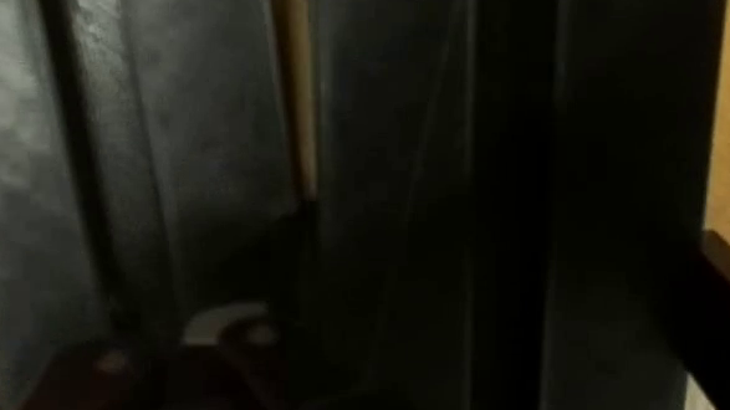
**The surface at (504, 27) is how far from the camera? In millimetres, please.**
142 mm

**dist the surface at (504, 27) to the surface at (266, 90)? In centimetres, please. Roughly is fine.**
4 cm

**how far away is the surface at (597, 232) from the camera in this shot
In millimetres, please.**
148 mm

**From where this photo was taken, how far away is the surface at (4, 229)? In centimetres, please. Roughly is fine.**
16 cm

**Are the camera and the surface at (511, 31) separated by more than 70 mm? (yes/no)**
Yes

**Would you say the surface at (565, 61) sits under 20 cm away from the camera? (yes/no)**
Yes

